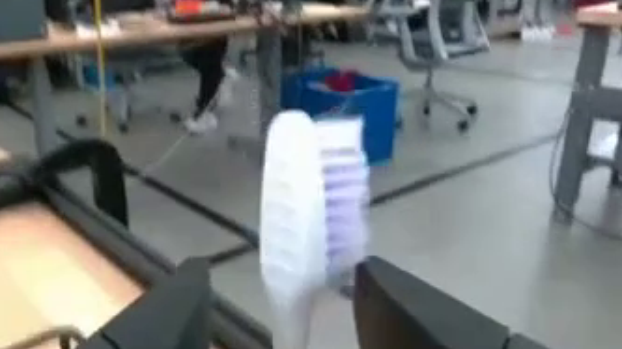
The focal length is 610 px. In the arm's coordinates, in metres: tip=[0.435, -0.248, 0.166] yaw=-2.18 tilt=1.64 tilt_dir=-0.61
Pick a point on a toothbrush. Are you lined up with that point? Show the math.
Toothbrush: at (297, 211)
Where the gripper would land if lowered vertically: (281, 293)
Gap right in the image ≈ 0.004 m
Gap up in the image ≈ 0.008 m
Image right, in the arm's axes = (cos(yaw), sin(yaw)) = (cos(-2.18), sin(-2.18)) = (-0.572, -0.820)
Image up, in the arm's axes = (-sin(yaw), cos(yaw)) = (0.820, -0.572)
Move = gap right · image right + gap up · image up = 0.004 · (-0.572, -0.820) + 0.008 · (0.820, -0.572) = (0.004, -0.008) m
Target = tip + move = (0.435, -0.248) + (0.004, -0.008) = (0.439, -0.256) m
Length of the move = √(0.004² + (-0.008)²) = 0.009 m
Lined up (within 0.02 m)? 0.009 < 0.02, so yes
